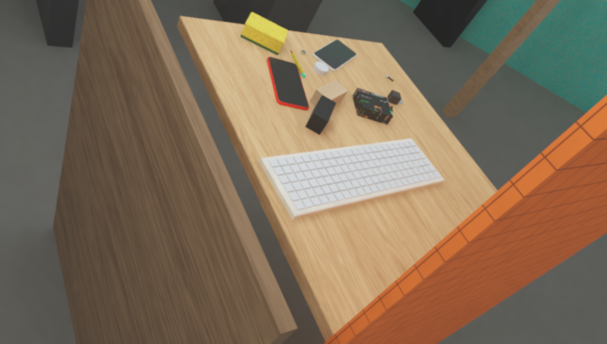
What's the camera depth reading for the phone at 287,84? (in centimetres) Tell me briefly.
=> It's about 104cm away.
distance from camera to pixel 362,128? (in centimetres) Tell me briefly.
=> The depth is 107cm.
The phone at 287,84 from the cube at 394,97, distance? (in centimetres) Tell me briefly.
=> About 31cm apart.
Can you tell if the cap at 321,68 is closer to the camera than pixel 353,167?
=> no
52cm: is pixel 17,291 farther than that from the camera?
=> yes
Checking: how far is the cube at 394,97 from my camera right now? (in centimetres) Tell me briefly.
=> 119cm.
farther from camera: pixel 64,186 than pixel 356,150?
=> yes
